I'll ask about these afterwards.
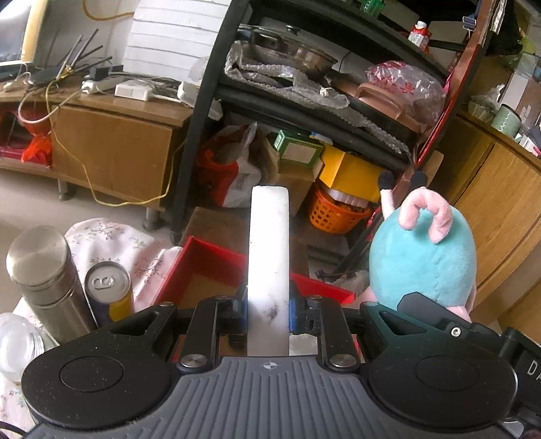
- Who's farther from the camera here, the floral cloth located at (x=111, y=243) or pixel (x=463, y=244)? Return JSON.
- {"answer": "floral cloth located at (x=111, y=243)"}
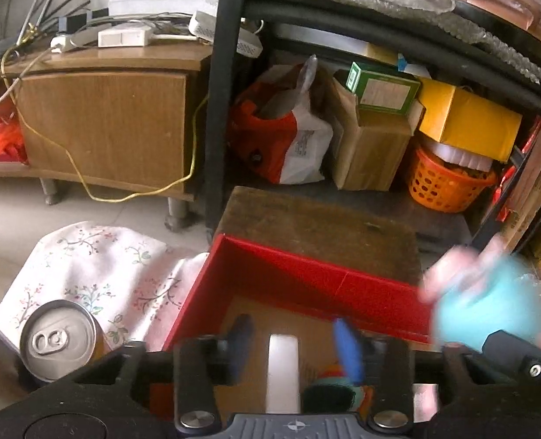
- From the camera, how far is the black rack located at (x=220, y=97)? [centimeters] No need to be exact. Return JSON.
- {"answer_cm": 48}
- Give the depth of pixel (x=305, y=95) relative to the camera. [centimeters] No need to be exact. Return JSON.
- {"answer_cm": 60}
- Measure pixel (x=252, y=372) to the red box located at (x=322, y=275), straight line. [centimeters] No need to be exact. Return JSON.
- {"answer_cm": 10}
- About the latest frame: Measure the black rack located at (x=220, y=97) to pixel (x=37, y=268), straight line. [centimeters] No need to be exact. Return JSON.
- {"answer_cm": 35}
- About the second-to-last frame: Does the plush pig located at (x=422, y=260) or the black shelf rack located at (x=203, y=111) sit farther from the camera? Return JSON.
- {"answer": "black shelf rack"}
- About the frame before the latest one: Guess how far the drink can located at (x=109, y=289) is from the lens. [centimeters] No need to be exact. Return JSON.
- {"answer_cm": 21}
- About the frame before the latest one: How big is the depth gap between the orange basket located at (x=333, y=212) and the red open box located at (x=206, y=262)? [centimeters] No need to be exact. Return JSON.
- {"answer_cm": 41}
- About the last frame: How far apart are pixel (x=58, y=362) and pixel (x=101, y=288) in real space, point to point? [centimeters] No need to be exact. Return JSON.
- {"answer_cm": 16}
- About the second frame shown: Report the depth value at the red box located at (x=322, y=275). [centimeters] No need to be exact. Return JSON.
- {"answer_cm": 28}
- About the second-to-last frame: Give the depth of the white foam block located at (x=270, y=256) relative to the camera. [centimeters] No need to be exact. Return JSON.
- {"answer_cm": 12}
